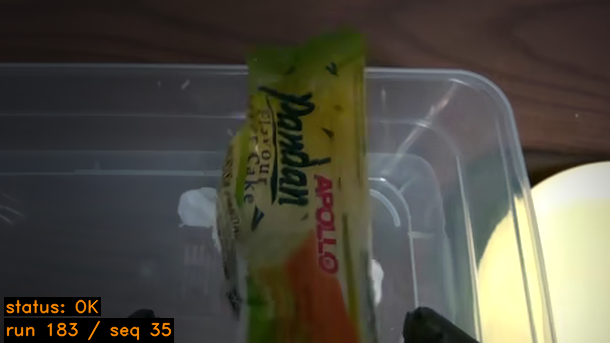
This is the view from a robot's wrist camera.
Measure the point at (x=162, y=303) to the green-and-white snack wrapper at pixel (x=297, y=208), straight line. 0.14 meters
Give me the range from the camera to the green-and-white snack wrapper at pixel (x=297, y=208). 0.13 meters
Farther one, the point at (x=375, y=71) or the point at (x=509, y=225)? the point at (x=509, y=225)
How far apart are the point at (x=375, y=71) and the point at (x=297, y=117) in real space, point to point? 0.06 meters
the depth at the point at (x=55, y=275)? 0.22 meters
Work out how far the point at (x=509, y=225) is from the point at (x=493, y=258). 0.02 meters
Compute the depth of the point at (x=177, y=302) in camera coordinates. 0.22 meters
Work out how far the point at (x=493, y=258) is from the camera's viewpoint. 0.22 meters
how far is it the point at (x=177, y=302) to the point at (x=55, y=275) 0.07 meters
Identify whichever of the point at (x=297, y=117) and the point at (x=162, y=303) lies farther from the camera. the point at (x=162, y=303)
